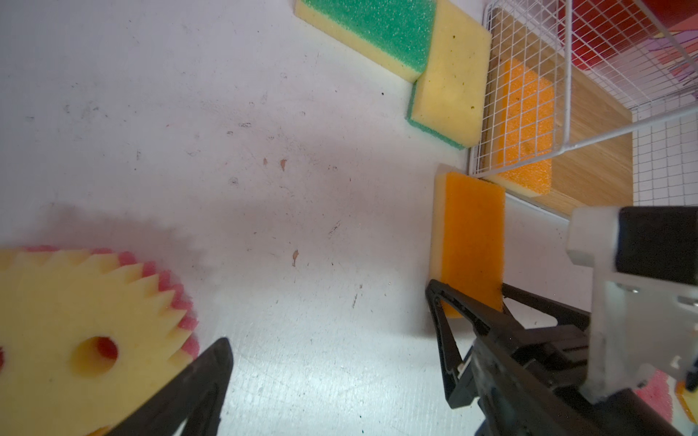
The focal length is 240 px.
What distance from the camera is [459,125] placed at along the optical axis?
0.22 m

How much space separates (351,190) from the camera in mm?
197

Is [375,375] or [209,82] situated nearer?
[209,82]

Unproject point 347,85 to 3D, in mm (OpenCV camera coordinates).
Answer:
(-4, -101, 205)

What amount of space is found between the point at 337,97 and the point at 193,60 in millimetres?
102

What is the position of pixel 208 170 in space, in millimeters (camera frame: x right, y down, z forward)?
(-94, -27, 159)

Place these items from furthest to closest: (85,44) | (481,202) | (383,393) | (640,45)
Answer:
(640,45) > (481,202) > (383,393) > (85,44)

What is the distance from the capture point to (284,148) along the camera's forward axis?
0.18 m

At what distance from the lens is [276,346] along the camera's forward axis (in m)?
0.17

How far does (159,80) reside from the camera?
15.4cm

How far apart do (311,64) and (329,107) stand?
0.03 metres

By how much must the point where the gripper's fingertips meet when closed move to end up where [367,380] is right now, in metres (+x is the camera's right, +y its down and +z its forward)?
(0.013, 0.069, 0.093)

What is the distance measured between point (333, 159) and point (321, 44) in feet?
0.29

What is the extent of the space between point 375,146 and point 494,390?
0.17 m

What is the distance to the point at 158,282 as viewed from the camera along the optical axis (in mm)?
127

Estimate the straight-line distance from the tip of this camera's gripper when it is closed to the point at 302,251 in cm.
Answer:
9.4

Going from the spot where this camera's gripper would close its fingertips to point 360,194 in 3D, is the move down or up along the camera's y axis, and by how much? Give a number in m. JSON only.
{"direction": "up", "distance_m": 0.066}

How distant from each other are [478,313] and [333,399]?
11.6 cm

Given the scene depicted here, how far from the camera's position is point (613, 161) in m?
0.33

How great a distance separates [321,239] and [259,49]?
0.14 m

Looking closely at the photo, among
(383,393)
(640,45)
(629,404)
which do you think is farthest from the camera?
(640,45)

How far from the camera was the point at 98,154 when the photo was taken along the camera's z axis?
0.14 meters

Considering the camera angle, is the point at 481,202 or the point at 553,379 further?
the point at 481,202

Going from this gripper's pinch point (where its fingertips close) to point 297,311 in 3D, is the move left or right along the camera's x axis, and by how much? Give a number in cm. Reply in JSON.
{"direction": "left", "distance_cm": 3.7}

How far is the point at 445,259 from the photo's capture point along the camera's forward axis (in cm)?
20.4

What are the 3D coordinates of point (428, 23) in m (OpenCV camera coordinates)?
(0.069, -0.160, 0.219)

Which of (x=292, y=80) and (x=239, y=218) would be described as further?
(x=292, y=80)
